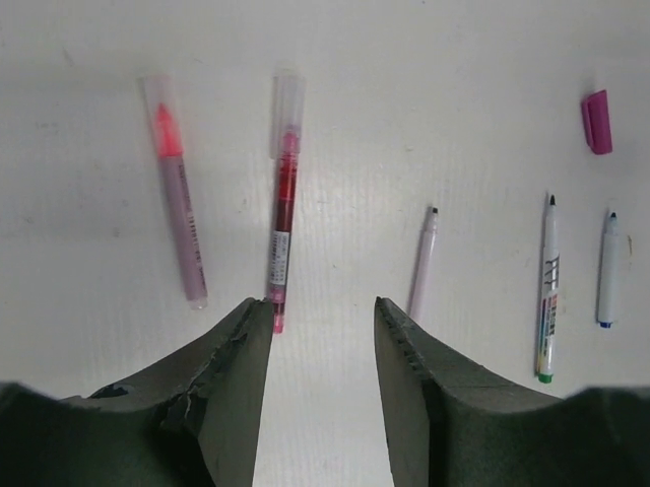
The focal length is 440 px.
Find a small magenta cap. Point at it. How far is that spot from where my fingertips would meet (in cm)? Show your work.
Where the fingertips would meet: at (321, 302), depth ≈ 14.9 cm
Small magenta cap: at (596, 116), depth ≈ 29.2 cm
Forward = object depth - fingertip depth = 29.2 - 14.9 = 14.3 cm
Right of the fingertips ≈ 18.3 cm
Down from the fingertips ≈ -10.6 cm
Total distance = √(forward² + right² + down²) = √(14.3² + 18.3² + (-10.6)²) = 25.5 cm
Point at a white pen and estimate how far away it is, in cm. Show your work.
Position in the image: (611, 233)
Opposite edges: (605, 328), (613, 212)
Size in pixels = √((613 - 605)² + (328 - 212)²) = 116 px
Real size ≈ 8.8 cm
Distance from the camera = focal length × real size / size in pixels = 440 × 8.8 / 116 = 33.4 cm
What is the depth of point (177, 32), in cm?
21.7
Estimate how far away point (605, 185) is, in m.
0.31
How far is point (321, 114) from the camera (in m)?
0.24
